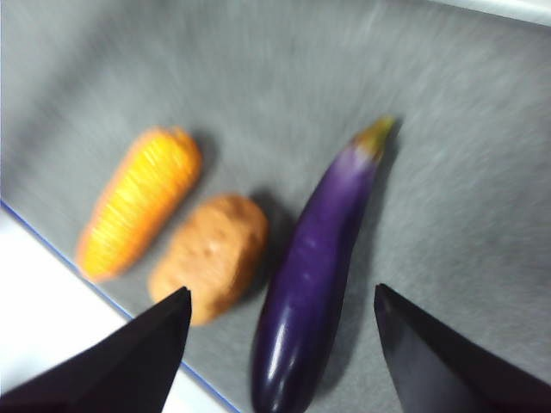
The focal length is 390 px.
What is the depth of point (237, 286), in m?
0.244
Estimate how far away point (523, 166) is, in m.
0.227
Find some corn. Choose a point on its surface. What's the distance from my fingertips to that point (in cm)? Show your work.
Where the fingertips would meet: at (285, 298), depth ≈ 12.3 cm
Corn: at (137, 201), depth ≈ 28.9 cm
Ahead = object depth - fingertip depth = 28.9 - 12.3 = 16.6 cm
Right of the fingertips ≈ -10.9 cm
Down from the fingertips ≈ -3.2 cm
Straight-line distance = √(ahead² + right² + down²) = √(16.6² + (-10.9)² + (-3.2)²) = 20.1 cm
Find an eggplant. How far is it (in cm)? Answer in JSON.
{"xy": [318, 258], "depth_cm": 22.7}
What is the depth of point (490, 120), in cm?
23.9
